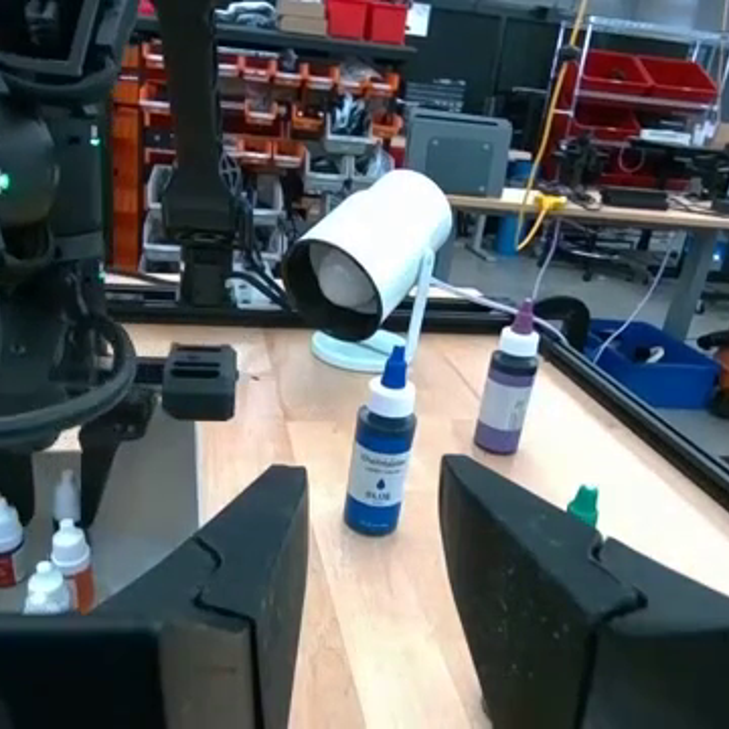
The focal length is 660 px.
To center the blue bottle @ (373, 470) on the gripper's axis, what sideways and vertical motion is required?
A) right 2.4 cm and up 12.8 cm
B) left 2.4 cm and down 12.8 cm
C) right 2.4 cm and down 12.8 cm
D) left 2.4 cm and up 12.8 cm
C) right 2.4 cm and down 12.8 cm
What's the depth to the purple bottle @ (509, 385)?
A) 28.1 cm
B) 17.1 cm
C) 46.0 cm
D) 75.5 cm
C) 46.0 cm
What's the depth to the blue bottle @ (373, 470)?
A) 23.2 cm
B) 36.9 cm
B) 36.9 cm
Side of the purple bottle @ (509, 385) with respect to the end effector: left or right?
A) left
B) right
B) right
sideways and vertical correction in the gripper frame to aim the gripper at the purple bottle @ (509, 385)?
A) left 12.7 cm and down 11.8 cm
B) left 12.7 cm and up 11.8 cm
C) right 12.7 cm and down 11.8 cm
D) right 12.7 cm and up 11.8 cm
C) right 12.7 cm and down 11.8 cm
